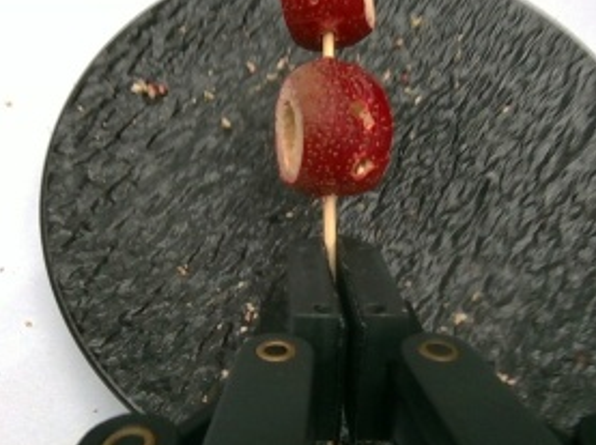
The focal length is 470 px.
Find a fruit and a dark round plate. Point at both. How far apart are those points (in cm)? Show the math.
Fruit: at (334, 117), depth ≈ 9.0 cm
Dark round plate: at (515, 216), depth ≈ 16.3 cm
Gap in the image plane ≈ 7.3 cm
Depth gap = 16.3 - 9.0 = 7.3 cm
Total distance = sqrt(gap in the image plane^2 + depth gap^2) = sqrt(7.3^2 + 7.3^2) = 10.3 cm
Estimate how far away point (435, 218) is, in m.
0.165
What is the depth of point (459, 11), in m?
0.193
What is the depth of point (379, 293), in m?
0.084
